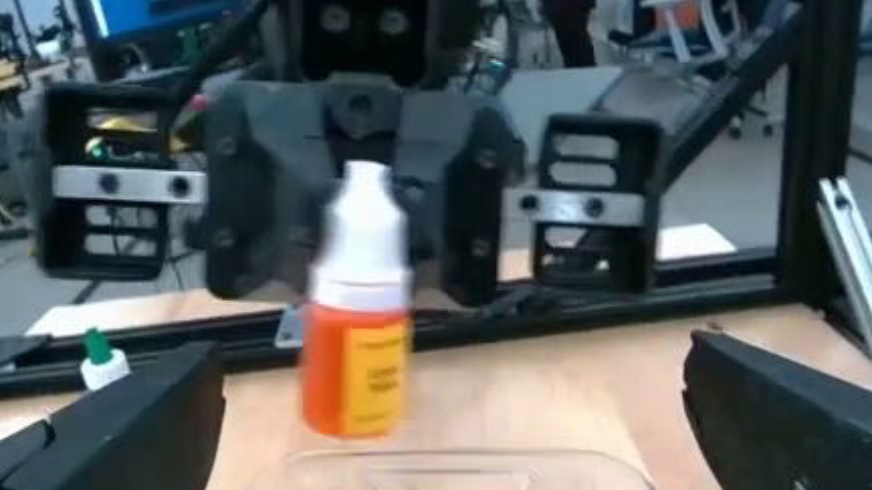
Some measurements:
1. I'm trying to aim at the orange bottle at x=358, y=301 — tell me the sideways and up/down shift. Report lengths in millimeters.
left: 15 mm, up: 9 mm
